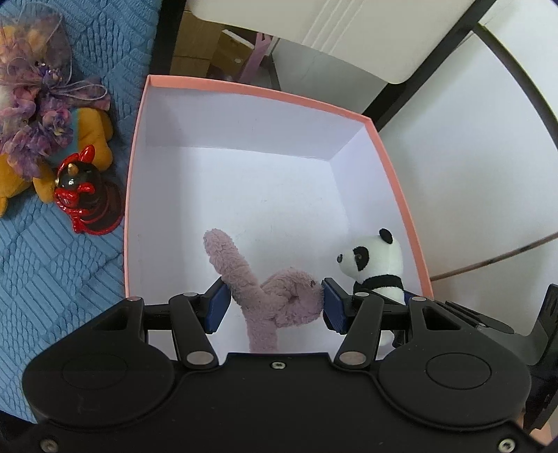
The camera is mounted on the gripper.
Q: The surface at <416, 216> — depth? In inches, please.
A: Close to 17.3 inches.
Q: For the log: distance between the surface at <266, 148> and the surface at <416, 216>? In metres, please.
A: It comes to 0.302 metres.
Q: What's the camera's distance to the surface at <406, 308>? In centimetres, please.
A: That's 8.9 centimetres.
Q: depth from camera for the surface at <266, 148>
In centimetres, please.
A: 36.4 centimetres, roughly.
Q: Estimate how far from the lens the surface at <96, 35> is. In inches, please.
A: I'd say 6.5 inches.
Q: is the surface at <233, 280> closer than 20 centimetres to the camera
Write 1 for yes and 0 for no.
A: 1
